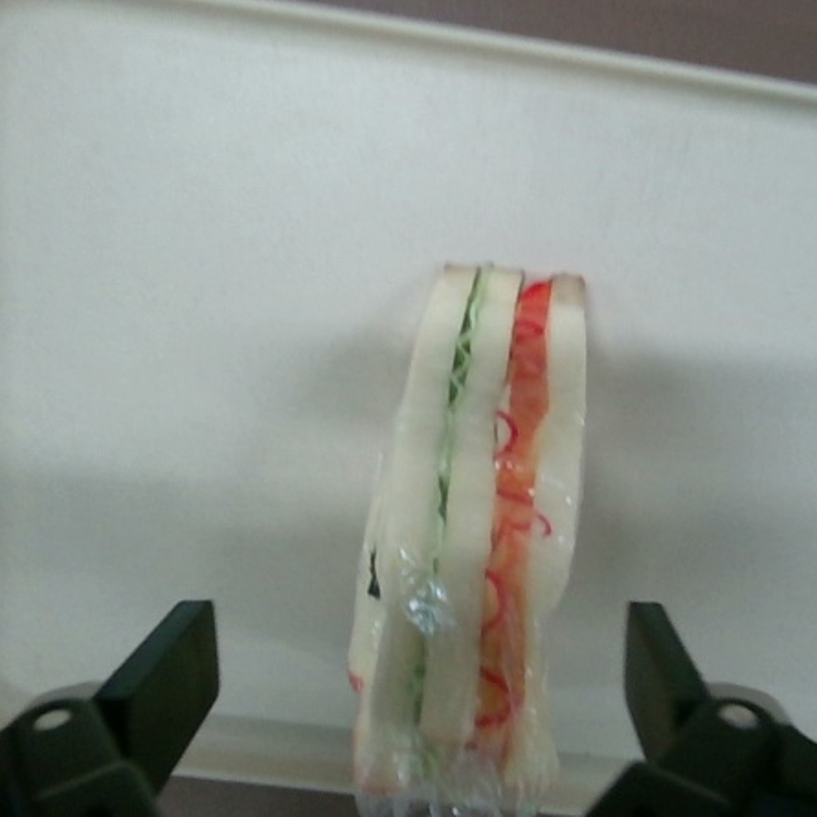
Measured left/right from the fingertips, the tray located at column 195, row 201 sits 77 millimeters left.
In the tool frame, the up-or-down offset from the tool line to the tray located at column 195, row 201 is 99 millimeters up.
The axial distance from the jaws to the tray located at column 195, row 201 is 79 millimeters.
